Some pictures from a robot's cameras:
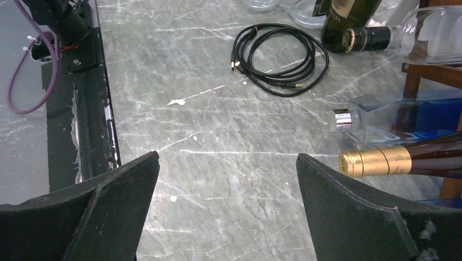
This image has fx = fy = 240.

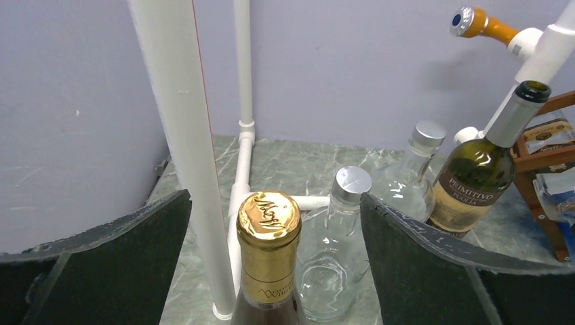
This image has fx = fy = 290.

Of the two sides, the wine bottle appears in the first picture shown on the right.
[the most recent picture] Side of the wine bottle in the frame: right.
